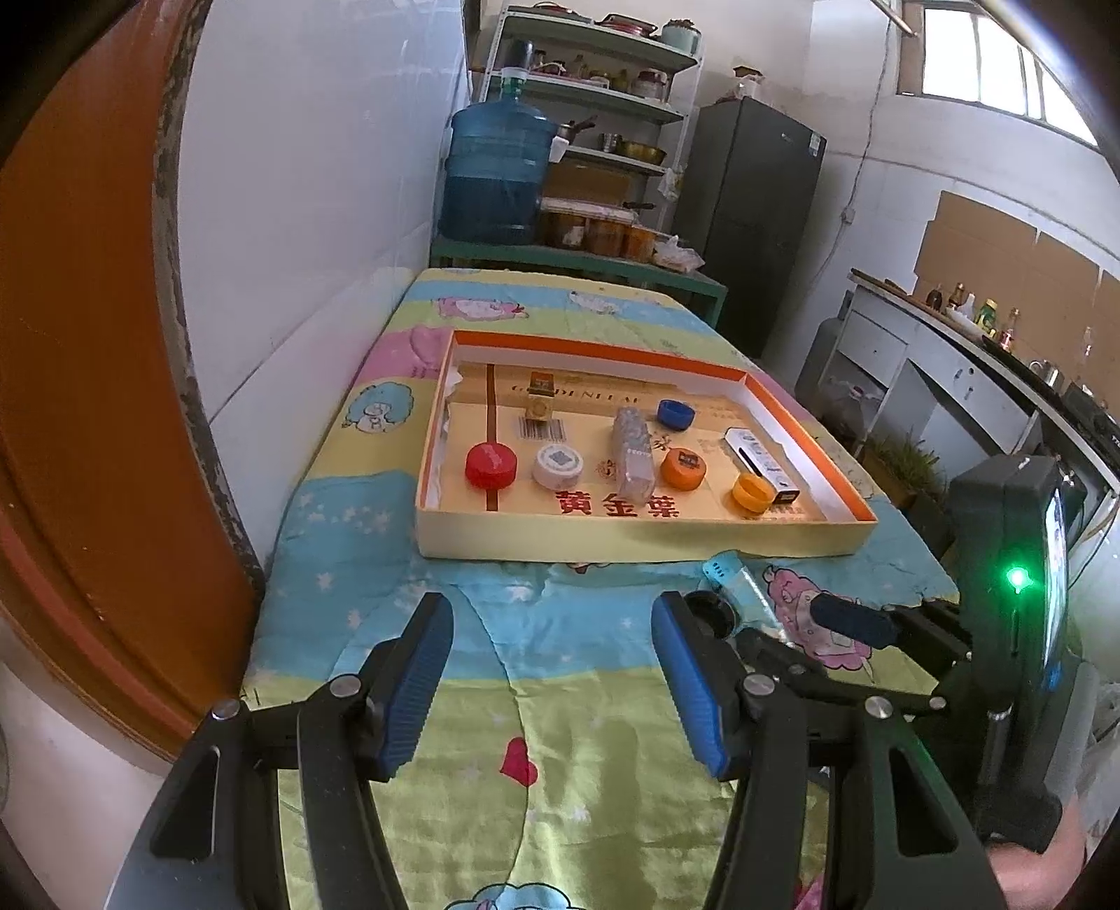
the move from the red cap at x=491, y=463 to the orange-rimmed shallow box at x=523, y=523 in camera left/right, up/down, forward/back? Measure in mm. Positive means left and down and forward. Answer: [-22, +30, -53]
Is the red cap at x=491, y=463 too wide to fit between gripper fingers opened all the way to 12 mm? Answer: Yep.
